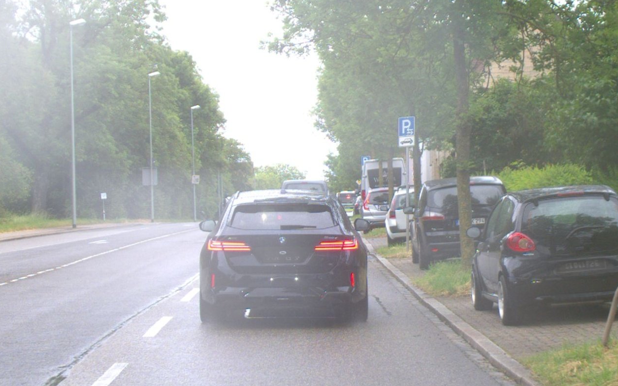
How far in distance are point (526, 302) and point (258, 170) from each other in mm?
3161

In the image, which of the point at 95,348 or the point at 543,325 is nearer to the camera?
the point at 95,348

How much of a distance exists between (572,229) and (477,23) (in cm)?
787

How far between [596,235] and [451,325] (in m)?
2.14

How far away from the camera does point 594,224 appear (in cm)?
1768

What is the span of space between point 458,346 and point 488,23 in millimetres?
8567

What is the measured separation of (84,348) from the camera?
16.4m

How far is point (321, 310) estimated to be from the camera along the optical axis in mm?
17752

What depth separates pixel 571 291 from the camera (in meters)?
17.7

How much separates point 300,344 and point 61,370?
383 cm

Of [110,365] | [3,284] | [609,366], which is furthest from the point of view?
[3,284]

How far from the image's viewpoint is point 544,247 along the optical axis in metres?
17.8

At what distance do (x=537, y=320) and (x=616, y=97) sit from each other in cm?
1349

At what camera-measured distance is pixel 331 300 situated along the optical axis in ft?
57.9

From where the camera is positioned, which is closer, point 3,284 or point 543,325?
point 543,325

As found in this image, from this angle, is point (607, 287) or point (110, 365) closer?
point (110, 365)

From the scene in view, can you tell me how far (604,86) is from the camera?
3056cm

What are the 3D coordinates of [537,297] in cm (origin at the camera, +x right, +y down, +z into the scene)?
(240, 109, 1768)

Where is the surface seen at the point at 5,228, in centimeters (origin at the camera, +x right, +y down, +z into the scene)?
(-1238, 143, 6844)

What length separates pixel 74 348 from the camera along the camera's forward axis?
16.8 meters

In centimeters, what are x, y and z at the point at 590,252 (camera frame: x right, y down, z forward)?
(295, 62, 1762)

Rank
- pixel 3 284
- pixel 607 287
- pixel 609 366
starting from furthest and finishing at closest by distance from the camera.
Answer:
pixel 3 284 > pixel 607 287 > pixel 609 366

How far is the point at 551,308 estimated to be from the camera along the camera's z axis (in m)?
18.0
